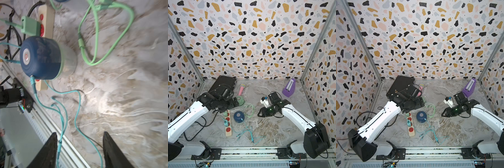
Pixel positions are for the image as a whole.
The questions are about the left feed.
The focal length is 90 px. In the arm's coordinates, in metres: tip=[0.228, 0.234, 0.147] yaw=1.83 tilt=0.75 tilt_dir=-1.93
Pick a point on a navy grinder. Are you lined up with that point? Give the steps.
Navy grinder: at (41, 58)
Going straight down, the gripper lands at: (118, 106)
Gap right in the picture ≈ -0.107 m
Gap up in the picture ≈ 0.088 m
Picture right, in the arm's axes = (cos(yaw), sin(yaw)) = (cos(1.83), sin(1.83)) = (-0.256, 0.967)
Picture up, in the arm's axes = (-sin(yaw), cos(yaw)) = (-0.967, -0.256)
Move = gap right × picture right + gap up × picture up = -0.107 × (-0.256, 0.967) + 0.088 × (-0.967, -0.256) = (-0.058, -0.126) m
Goal = tip + move = (0.228, 0.234) + (-0.058, -0.126) = (0.170, 0.108) m
Distance to move = √((-0.058)² + (-0.126)²) = 0.139 m
Lined up (within 0.02 m)? 0.139 ≥ 0.02, so no
